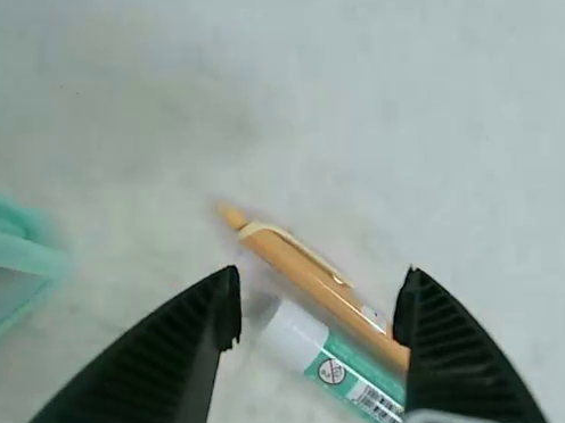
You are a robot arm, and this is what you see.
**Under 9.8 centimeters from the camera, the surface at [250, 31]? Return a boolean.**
false

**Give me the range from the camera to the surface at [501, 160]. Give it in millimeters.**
212

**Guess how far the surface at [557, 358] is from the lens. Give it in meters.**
0.217

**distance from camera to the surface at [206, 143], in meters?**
0.201

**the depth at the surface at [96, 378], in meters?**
0.092

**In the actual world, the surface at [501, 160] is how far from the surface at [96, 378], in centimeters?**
17.9

